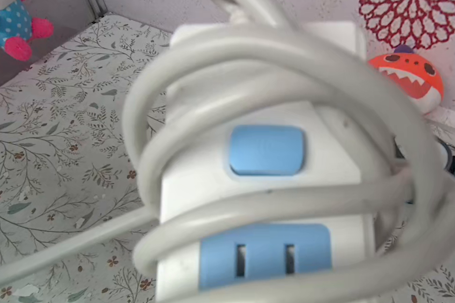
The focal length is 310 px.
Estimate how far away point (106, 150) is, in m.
0.532
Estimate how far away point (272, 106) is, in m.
0.076
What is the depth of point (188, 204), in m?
0.082
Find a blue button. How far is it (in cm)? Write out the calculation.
Position in the image: (265, 147)
Endpoints: (229, 150), (304, 150)
Span in the image = 304 - 229 = 75 px
Real span ≈ 1.9 cm
Depth = focal length * real span / span in the image = 310 * 1.9 / 75 = 7.9 cm
